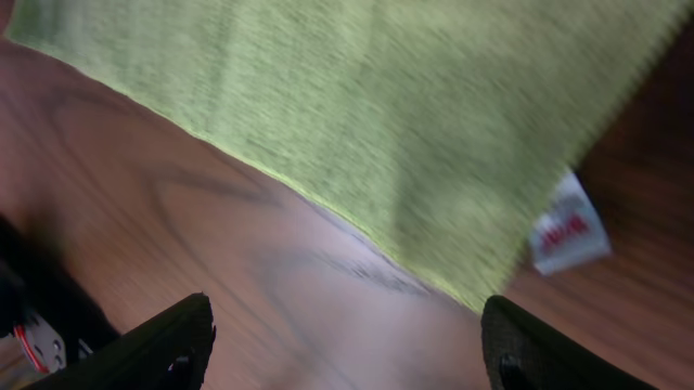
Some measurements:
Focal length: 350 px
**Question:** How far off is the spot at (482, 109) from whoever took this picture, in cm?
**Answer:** 11 centimeters or so.

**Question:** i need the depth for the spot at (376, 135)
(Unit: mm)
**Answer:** Looks like 133 millimeters.

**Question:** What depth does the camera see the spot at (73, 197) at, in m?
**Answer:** The camera is 0.27 meters from the spot at (73, 197).

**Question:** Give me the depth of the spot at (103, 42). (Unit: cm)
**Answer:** Estimated at 20 centimeters.

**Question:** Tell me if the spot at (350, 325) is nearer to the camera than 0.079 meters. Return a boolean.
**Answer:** False

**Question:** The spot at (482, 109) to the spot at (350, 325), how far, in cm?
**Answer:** 11 centimeters or so.

